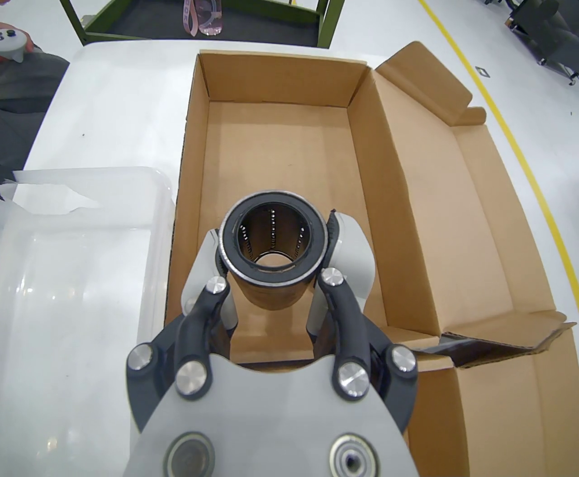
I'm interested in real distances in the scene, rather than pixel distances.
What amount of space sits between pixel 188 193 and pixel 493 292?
362mm

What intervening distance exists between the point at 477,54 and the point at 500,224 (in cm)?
243.6

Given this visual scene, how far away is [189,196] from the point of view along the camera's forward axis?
21.1 centimetres

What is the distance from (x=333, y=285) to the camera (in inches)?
3.37

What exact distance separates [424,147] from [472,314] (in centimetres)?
19.5

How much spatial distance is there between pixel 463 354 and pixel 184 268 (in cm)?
23.9

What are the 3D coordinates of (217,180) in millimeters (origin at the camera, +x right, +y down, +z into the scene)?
(-81, -61, 263)

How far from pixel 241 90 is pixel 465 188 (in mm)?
345

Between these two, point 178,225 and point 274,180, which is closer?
point 178,225

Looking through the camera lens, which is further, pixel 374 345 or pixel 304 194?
pixel 304 194

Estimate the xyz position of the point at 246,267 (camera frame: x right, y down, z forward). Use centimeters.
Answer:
(-1.7, 1.7, 9.9)

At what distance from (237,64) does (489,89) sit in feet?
7.221

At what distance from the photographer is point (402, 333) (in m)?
0.189

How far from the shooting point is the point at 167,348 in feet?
0.243

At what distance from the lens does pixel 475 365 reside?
15.4 cm

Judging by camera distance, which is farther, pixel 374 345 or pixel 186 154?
pixel 186 154

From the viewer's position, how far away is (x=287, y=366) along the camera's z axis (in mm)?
149

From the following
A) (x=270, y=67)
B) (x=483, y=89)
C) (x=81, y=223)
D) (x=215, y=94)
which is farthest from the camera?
(x=483, y=89)

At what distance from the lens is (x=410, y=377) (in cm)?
6.3

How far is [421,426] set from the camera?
18.4 cm

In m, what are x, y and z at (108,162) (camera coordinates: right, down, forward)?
(-0.218, -0.084, 0.260)

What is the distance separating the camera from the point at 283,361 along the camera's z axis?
153mm

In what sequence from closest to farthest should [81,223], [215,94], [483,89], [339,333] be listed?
[339,333] → [81,223] → [215,94] → [483,89]
